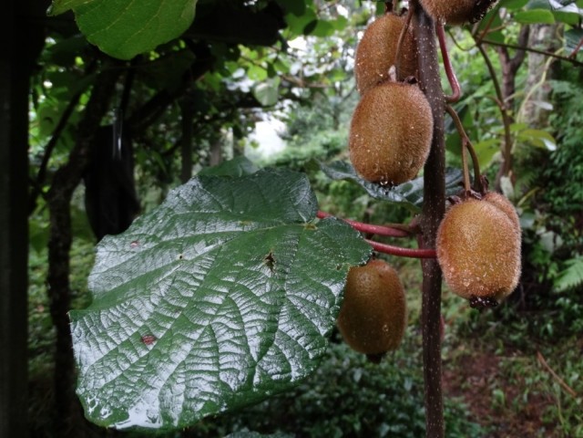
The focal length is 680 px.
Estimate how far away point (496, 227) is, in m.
0.401
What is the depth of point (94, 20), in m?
0.435
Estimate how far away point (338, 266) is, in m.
0.355
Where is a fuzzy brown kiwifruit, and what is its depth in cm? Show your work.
Pixel: (479, 251)
Endpoints: (465, 200), (493, 304)
Size in pixels = sqrt((493 - 465)^2 + (304 - 200)^2) = 108 px
Real size: about 6.3 cm
Depth = focal length * real size / size in pixels = 680 * 6.3 / 108 = 39.7 cm
